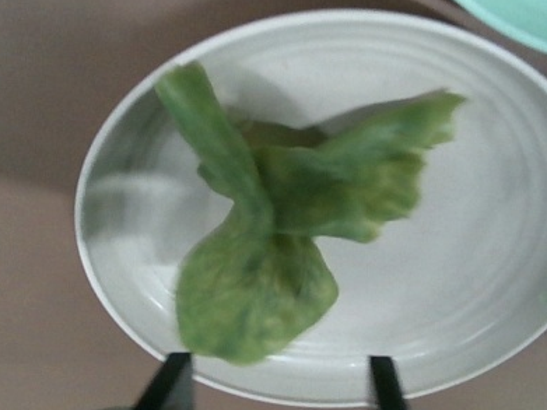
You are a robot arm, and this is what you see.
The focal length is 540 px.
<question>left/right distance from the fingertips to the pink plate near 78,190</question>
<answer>The camera can't see the pink plate from here.</answer>
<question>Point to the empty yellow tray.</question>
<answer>I don't see an empty yellow tray.</answer>
